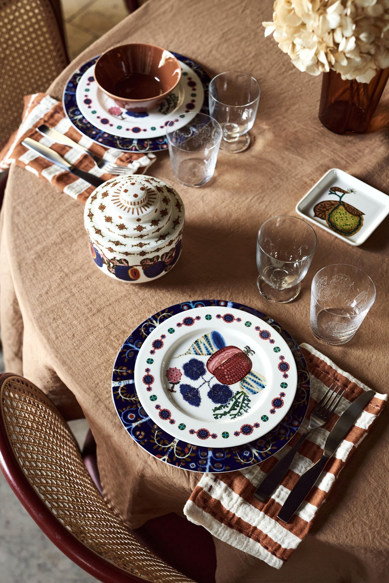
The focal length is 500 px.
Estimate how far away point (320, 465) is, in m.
0.666
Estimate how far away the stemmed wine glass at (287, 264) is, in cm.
84.7
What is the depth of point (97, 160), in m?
0.976
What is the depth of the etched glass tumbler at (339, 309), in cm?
81.3
